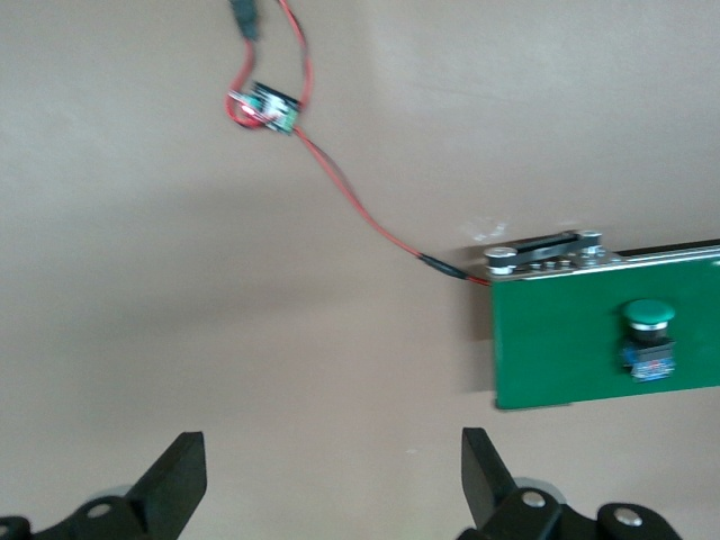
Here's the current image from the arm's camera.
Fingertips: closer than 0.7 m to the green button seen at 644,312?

yep

